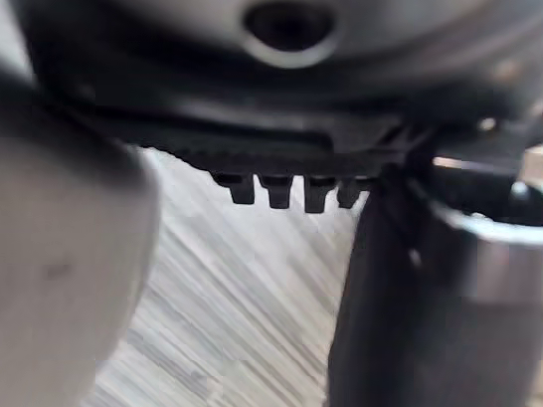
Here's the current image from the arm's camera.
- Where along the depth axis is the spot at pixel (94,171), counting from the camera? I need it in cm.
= 11.5
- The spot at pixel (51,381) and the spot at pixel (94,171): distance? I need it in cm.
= 10.2
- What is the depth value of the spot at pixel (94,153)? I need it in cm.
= 11.3
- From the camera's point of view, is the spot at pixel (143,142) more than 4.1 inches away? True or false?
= false
